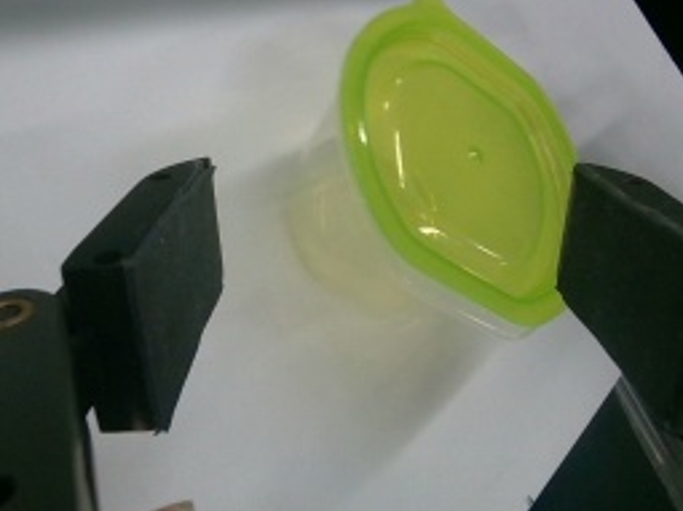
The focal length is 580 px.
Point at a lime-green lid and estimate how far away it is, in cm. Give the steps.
Pixel: (453, 132)
Endpoints: (388, 11), (542, 320)
Size in pixels = sqrt((542 - 388)**2 + (320 - 11)**2) = 345 px
Real size ~ 10.4 cm
Depth = focal length * real size / size in pixels = 580 * 10.4 / 345 = 17.5 cm
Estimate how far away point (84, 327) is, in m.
0.073
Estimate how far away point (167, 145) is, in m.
0.190
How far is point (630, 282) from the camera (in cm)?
8.9
